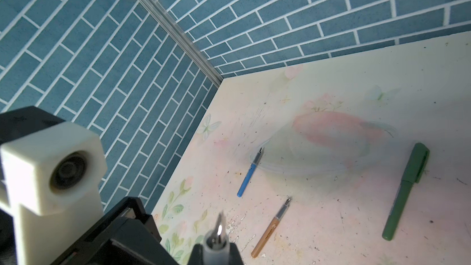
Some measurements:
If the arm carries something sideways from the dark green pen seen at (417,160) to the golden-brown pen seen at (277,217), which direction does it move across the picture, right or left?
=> left
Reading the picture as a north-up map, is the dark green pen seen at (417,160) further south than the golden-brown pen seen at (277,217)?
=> no
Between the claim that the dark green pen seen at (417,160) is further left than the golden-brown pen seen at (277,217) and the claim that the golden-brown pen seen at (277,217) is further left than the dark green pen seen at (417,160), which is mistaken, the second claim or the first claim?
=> the first claim
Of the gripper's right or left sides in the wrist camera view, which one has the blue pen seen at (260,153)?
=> right
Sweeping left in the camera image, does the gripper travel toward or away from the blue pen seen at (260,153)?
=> away from
